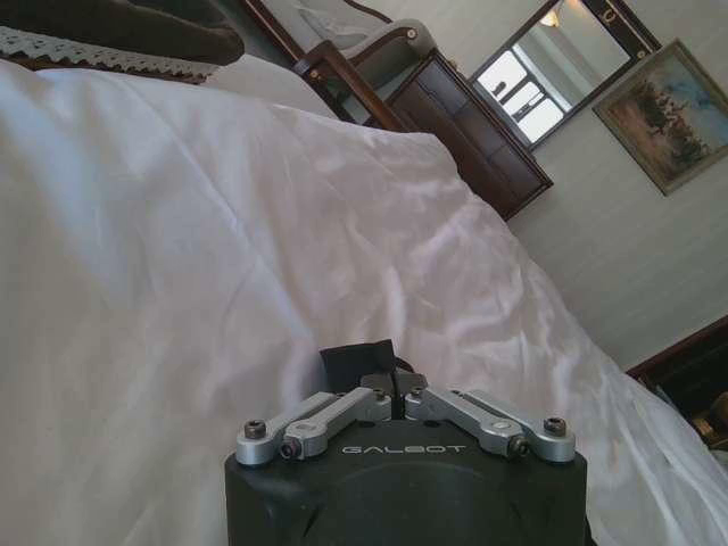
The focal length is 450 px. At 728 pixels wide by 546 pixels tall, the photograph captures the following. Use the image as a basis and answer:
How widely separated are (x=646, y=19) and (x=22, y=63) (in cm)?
359.5

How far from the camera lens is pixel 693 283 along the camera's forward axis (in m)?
3.164

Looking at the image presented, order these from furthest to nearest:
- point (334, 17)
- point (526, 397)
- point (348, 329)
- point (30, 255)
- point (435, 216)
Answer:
1. point (334, 17)
2. point (435, 216)
3. point (526, 397)
4. point (348, 329)
5. point (30, 255)

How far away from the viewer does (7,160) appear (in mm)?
187

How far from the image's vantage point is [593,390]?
2.944ft

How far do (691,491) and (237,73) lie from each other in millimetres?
1356

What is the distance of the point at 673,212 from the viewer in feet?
10.113

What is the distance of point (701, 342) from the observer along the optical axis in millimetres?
3125

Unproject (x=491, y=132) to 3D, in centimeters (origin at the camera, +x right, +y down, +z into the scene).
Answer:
(79.5, -93.4, 284.3)

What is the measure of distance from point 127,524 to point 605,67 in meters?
3.567

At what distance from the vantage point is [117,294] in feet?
0.657

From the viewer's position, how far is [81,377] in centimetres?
16.8

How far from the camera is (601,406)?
84.9cm

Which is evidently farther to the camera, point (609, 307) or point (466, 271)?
point (609, 307)

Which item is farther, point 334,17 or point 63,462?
point 334,17

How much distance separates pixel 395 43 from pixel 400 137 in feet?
6.365

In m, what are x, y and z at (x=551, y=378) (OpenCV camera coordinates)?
(0.287, 0.155, 0.697)

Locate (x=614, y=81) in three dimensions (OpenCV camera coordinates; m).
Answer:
(1.652, -1.321, 2.964)

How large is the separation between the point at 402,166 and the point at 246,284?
0.628 meters

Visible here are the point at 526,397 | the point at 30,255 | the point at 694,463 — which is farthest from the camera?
the point at 694,463

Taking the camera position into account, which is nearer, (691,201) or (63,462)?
(63,462)

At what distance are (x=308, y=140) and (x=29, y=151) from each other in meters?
0.321

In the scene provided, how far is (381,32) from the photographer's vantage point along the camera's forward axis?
8.572 feet
